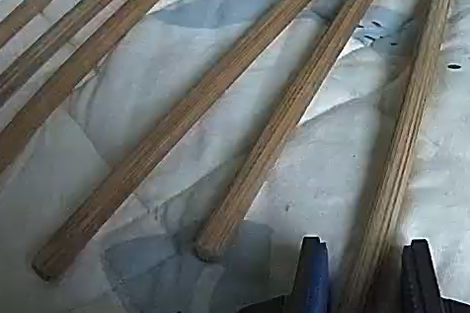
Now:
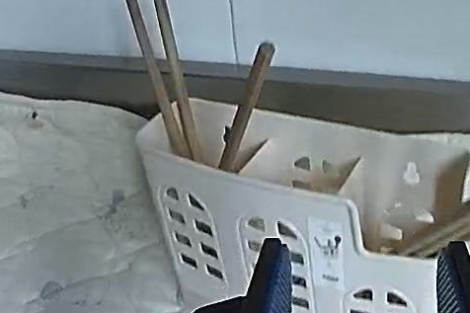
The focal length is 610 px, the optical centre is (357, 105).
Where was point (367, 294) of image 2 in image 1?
out of view
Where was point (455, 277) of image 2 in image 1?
on the gripper
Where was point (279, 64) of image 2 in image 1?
out of view
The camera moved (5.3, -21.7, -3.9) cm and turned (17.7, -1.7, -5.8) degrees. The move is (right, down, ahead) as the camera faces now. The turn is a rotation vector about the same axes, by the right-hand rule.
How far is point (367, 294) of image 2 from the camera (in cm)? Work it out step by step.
Same point in image 1: out of view, so can't triangulate
Depth: about 33.2 cm
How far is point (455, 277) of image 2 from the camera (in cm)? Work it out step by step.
Same point in image 1: it moves with the camera, so can't triangulate
Depth: about 10.8 cm
